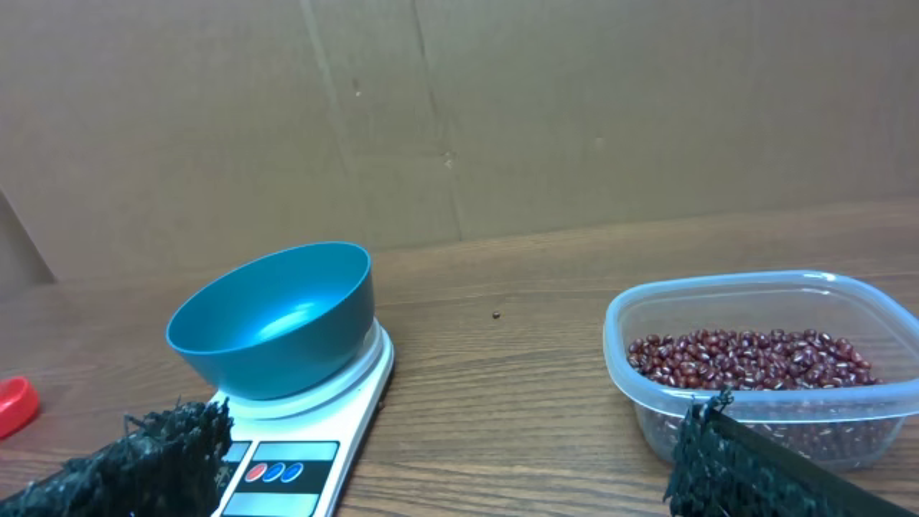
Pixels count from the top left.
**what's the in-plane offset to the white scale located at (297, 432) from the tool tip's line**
Left: 0.117 m, down: 0.189 m

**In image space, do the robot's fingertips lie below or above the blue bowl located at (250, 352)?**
Below

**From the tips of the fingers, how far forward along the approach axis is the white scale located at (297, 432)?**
Roughly 0.185 m

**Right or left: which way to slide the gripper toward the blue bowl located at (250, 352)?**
Left

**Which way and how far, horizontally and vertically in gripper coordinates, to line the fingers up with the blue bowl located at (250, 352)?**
Left: 0.139 m, down: 0.117 m

